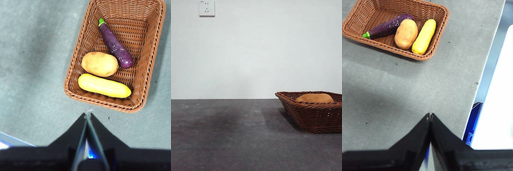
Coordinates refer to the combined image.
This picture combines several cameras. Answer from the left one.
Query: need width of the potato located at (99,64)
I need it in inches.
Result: 2.2
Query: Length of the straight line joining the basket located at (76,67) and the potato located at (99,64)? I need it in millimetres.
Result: 63
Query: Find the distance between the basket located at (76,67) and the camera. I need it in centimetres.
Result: 40.2
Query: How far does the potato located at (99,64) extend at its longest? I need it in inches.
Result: 3.6
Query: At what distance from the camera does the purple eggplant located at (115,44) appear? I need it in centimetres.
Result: 39.6
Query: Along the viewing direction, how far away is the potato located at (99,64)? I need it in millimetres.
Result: 375
